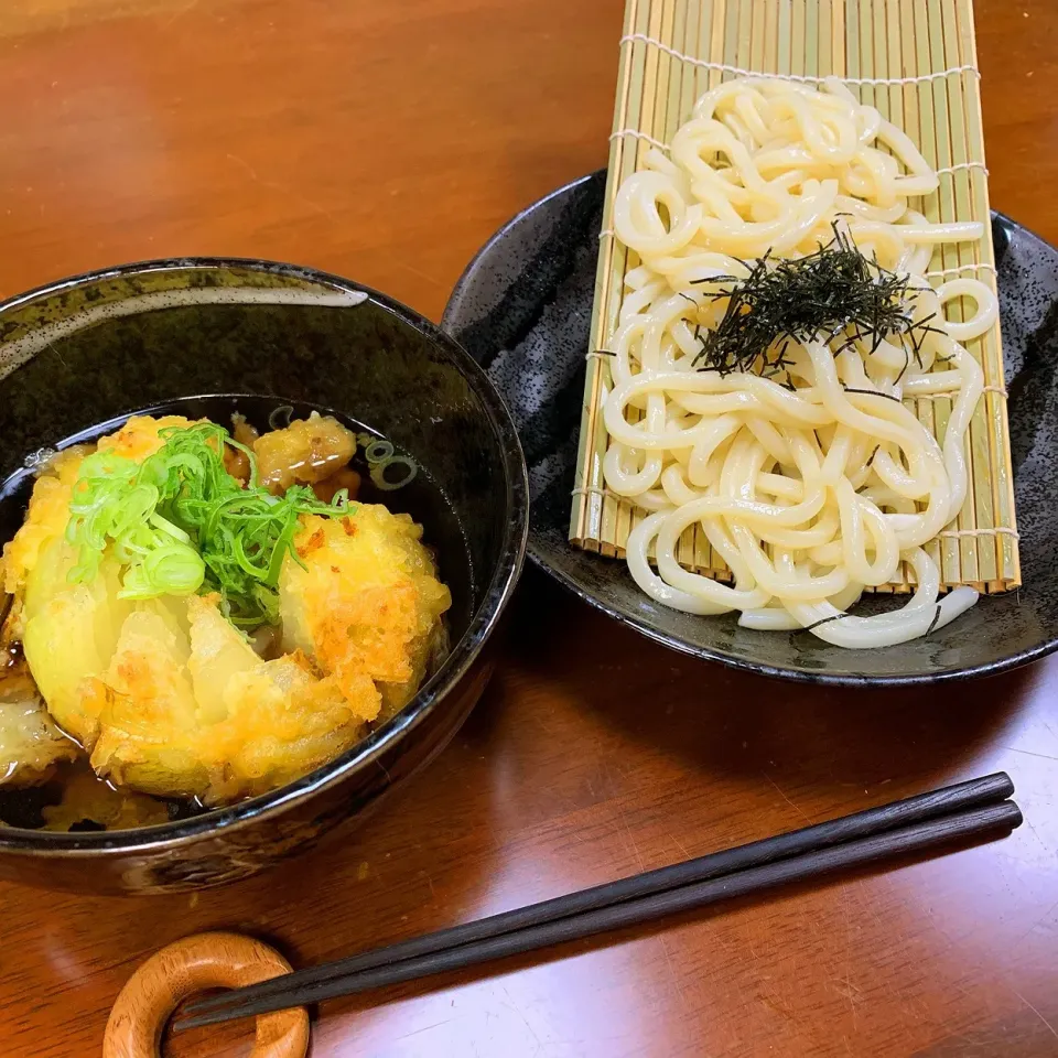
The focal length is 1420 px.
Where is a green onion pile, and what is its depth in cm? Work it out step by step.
Location: (190, 524)
Edges: (73, 501), (348, 513)
Apparent size = sqrt((348 - 73)**2 + (513 - 501)**2) = 275 px
True size ~ 6.6 cm
Depth = focal length * true size / apparent size = 1420 * 6.6 / 275 = 34.1 cm
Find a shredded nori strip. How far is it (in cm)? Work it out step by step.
Location: (809, 308)
Edges: (697, 330), (913, 290)
Apparent size = sqrt((913 - 697)**2 + (330 - 290)**2) = 220 px
True size ~ 6.6 cm
Depth = focal length * true size / apparent size = 1420 * 6.6 / 220 = 42.6 cm
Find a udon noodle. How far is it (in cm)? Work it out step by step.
Location: (833, 396)
Edges: (763, 78), (816, 634)
Apparent size = sqrt((816 - 763)**2 + (634 - 78)**2) = 559 px
True size ~ 17.1 cm
Depth = focal length * true size / apparent size = 1420 * 17.1 / 559 = 43.4 cm
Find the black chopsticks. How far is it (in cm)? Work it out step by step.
Location: (643, 897)
Edges: (180, 1023), (1013, 791)
Apparent size = sqrt((1013 - 180)**2 + (1023 - 791)**2) = 865 px
True size ~ 21.2 cm
Depth = focal length * true size / apparent size = 1420 * 21.2 / 865 = 34.8 cm
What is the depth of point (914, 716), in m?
0.384
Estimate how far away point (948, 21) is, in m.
0.492
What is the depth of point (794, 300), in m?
0.417
